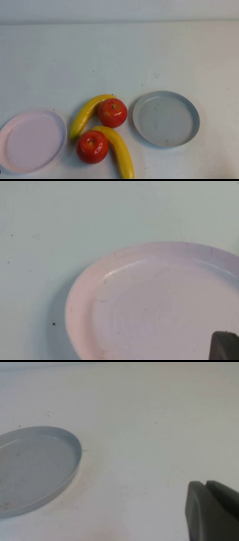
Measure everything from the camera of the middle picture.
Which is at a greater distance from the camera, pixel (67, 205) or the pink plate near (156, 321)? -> pixel (67, 205)
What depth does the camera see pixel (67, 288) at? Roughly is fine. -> 0.31 meters
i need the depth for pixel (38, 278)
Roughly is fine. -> 0.32 meters
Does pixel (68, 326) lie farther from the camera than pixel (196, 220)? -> nope
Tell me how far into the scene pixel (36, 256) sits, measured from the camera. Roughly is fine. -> 0.35 meters
